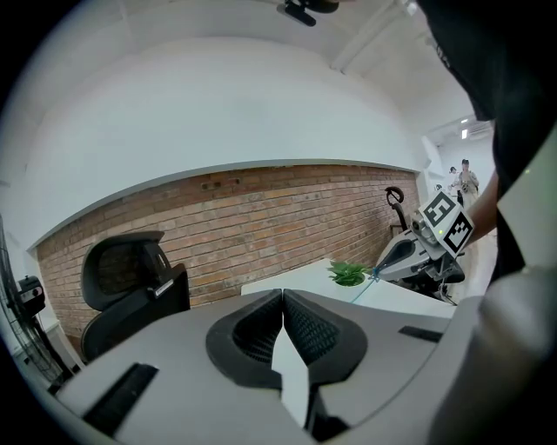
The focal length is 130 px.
(1) From this vantage point, how far off is the point at (x=368, y=190)?
Solution: 1.168m
(2) From this vantage point, how far off is the point at (x=319, y=110)?
Solution: 0.802m
(3) From this vantage point, how far off is the point at (x=219, y=259)?
Solution: 0.708m
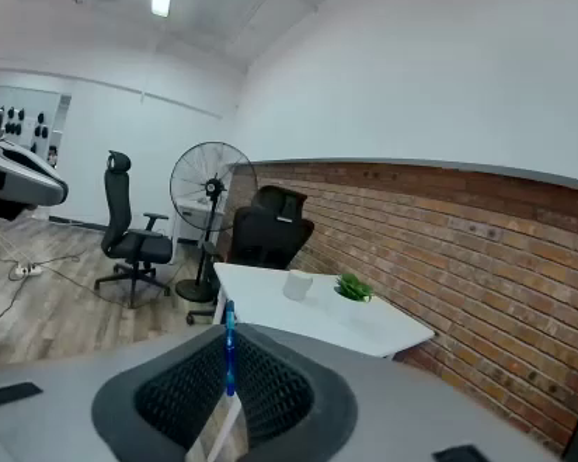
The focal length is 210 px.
(4) From this vantage point, how far off is the point at (x=359, y=211)?
Solution: 1.311m
(5) From this vantage point, how far off is the point at (x=358, y=250)?
Solution: 1.279m
(6) From this vantage point, how far off is the point at (x=385, y=344)?
Solution: 0.627m
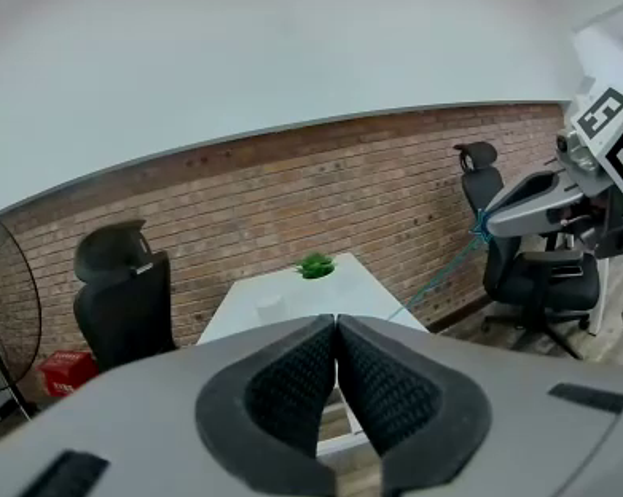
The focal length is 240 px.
(7) From this vantage point, how far off is the point at (x=147, y=40)?
Solution: 0.778m
(8) From this vantage point, how far off is the point at (x=466, y=72)?
Solution: 1.057m
(9) From this vantage point, how far off is the point at (x=354, y=26)?
Solution: 0.898m
